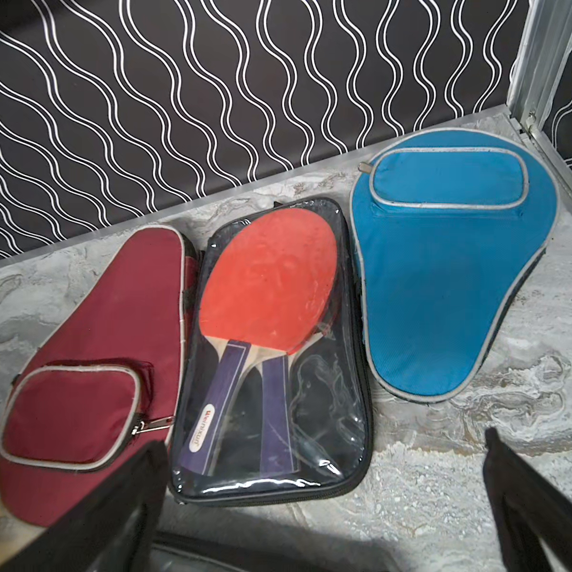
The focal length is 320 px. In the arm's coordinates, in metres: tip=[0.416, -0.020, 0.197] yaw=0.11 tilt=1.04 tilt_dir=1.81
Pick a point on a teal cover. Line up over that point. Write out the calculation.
Teal cover: pixel (440, 277)
Going straight down, the gripper lands at: (383, 486)
Gap right in the image ≈ 0.065 m
Gap up in the image ≈ 0.147 m
Image right, in the arm's axes = (cos(yaw), sin(yaw)) = (cos(0.11), sin(0.11)) = (0.994, 0.110)
Image up, in the arm's axes = (-sin(yaw), cos(yaw)) = (-0.110, 0.994)
Move = gap right * image right + gap up * image up = 0.065 * (0.994, 0.110) + 0.147 * (-0.110, 0.994) = (0.048, 0.153) m
New position = tip + move = (0.416, -0.020) + (0.048, 0.153) = (0.464, 0.133) m
Length of the move = sqrt(0.048^2 + 0.153^2) = 0.160 m
Lined up before the move (within 0.02 m)? 0.160 >= 0.02, so no
